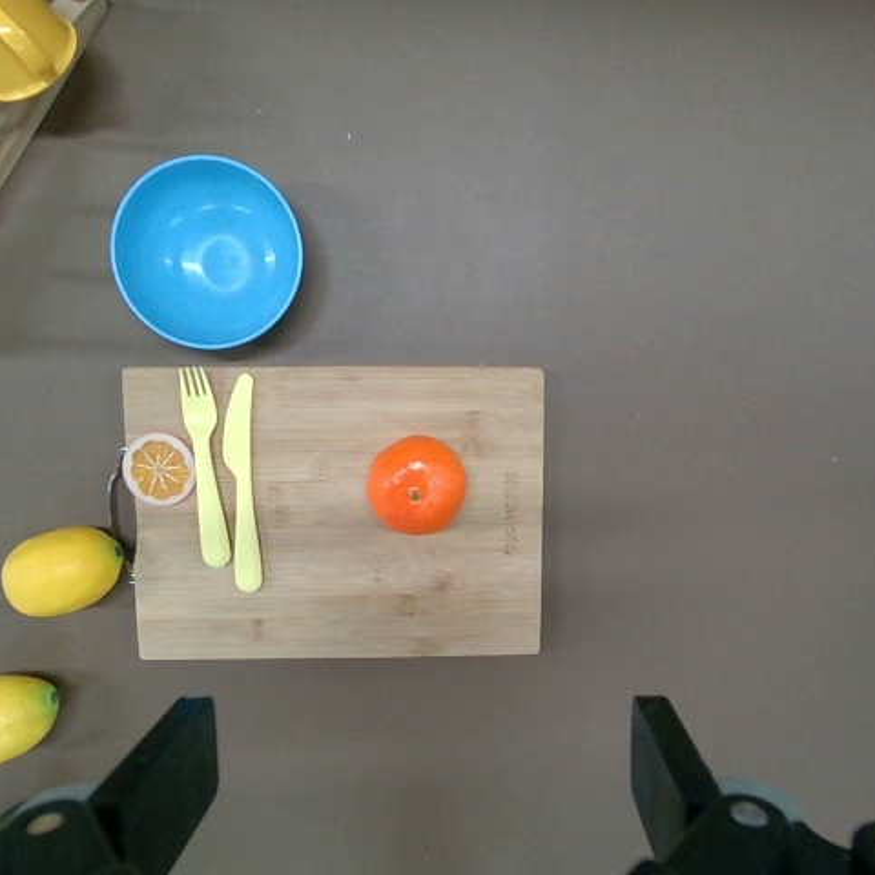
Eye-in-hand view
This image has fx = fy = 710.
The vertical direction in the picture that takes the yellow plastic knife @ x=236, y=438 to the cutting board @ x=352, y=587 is down.
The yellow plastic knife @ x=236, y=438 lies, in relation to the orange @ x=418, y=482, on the left side of it in the image.
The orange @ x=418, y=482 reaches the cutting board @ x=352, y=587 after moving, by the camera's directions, 5.8 centimetres left, 9.0 centimetres down and 6.5 centimetres forward.
